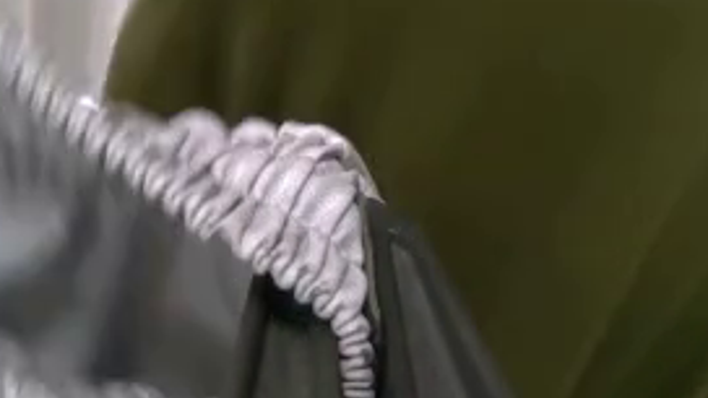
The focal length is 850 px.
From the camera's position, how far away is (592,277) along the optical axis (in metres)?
0.434

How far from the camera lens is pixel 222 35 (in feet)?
1.047

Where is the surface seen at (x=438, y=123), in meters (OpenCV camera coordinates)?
(0.036, -0.032, 0.371)

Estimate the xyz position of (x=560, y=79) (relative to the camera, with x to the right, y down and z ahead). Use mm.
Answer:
(87, -50, 371)

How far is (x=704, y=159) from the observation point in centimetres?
41.0

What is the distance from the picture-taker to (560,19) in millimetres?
352

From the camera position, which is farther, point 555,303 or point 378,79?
point 555,303

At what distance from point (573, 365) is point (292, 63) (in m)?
0.241

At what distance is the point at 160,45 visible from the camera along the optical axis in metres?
0.314

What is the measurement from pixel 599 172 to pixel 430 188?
7.9 cm

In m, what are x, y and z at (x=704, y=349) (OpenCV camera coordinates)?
(0.195, 0.085, 0.488)

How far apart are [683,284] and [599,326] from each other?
0.159 ft

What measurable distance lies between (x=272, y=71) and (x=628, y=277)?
0.222 meters

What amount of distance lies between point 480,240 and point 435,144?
0.060 metres

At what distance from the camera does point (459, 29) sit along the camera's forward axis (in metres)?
0.346

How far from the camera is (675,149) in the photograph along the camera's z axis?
403mm

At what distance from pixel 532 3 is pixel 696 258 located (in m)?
0.183

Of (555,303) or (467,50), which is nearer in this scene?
(467,50)

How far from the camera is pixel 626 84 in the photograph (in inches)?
14.85

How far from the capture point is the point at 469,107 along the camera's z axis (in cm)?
37.0
